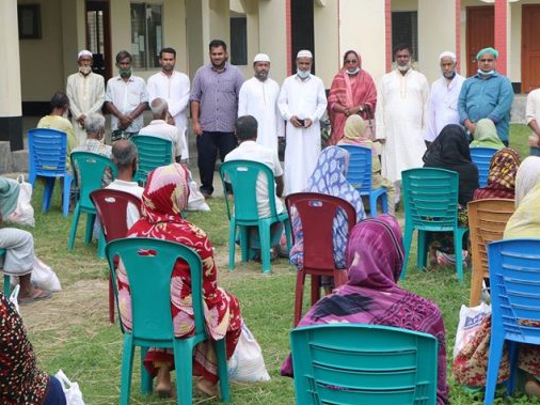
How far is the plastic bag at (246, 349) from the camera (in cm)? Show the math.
Edge pixels: (242, 323), (260, 382)
Physical size ≈ 29.6 cm
Size in pixels = √((260 − 242)² + (382 − 323)²) = 62 px
Focal length ≈ 980 px
Depth = focal length × physical size ÷ size in pixels = 980 × 29.6 ÷ 62 = 467.9 cm
